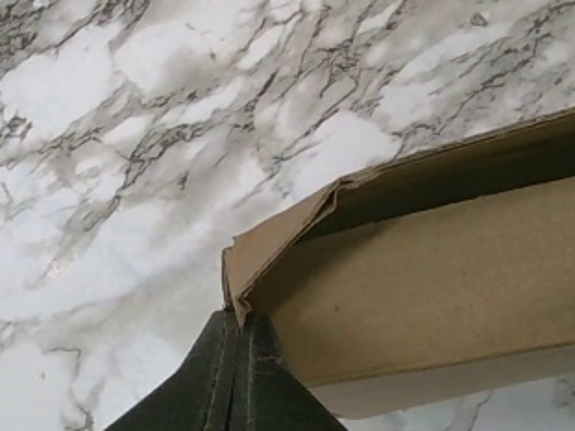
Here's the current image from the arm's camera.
### Out of the spot at pixel (265, 346) and the spot at pixel (328, 36), which is closer in?
spot at pixel (265, 346)

### Distance between the spot at pixel (350, 209) and the spot at pixel (30, 82) please
Report lengths in cm. Just the number.
23.1

### If I'm looking through this camera, how far away is the spot at pixel (30, 82), in cm? Just the number.
32.6

### camera to the spot at pixel (350, 209) distance pls
Report lengths in cm. Just the number.
14.3

### Judge whether the spot at pixel (8, 80) lies more than 10 centimeters away from the camera.
Yes.

### What's the depth to the spot at pixel (261, 154), in cm? Just the number.
29.4

### Depth reading at the spot at pixel (196, 317), in cm? Just the number.
29.0

### The spot at pixel (8, 80) from the spot at pixel (328, 36), distance, in cm? Just the number.
14.8

